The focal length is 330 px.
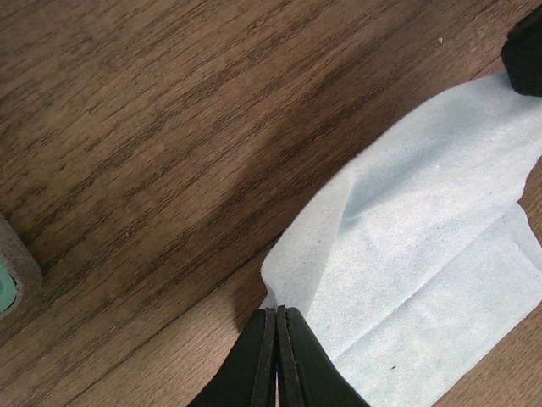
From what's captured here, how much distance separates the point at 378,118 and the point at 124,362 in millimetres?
137

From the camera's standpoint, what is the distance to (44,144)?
4.38 inches

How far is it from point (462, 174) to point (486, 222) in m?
0.031

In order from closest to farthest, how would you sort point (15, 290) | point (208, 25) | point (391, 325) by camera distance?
point (15, 290), point (208, 25), point (391, 325)

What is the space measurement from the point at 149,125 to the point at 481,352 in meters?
0.175

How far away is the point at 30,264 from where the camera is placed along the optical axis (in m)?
0.105

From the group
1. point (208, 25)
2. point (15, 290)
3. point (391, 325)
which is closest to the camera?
point (15, 290)

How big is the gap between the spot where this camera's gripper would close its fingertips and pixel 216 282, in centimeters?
4.0

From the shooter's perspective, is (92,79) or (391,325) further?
(391,325)

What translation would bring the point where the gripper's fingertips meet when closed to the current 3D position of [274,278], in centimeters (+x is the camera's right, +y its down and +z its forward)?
(0.0, -0.8, 2.9)

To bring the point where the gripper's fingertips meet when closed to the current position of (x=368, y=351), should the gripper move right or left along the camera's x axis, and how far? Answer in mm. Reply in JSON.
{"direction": "right", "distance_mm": 39}

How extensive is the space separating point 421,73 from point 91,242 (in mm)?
145

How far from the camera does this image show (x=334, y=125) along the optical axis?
13.2 cm

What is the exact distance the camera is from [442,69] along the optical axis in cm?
14.0

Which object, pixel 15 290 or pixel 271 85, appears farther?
pixel 271 85

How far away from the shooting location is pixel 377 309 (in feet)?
0.446

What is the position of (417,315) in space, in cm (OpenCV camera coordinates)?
(6.2, 4.7, 14.2)

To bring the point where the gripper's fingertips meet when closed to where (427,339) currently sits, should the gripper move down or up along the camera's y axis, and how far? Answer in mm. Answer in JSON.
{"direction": "down", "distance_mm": 24}

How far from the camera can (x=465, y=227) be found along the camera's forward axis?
14.3 cm

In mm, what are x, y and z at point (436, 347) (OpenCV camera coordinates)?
(73, 63, 147)

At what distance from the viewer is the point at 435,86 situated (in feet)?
0.458

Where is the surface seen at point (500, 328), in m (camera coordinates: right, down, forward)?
(0.106, 0.058, 0.155)

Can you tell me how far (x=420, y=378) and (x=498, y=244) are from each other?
2.76 inches

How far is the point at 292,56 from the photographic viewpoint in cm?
12.6

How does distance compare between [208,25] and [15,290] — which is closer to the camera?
[15,290]

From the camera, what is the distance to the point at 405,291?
0.139m

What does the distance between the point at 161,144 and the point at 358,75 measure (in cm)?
8.1
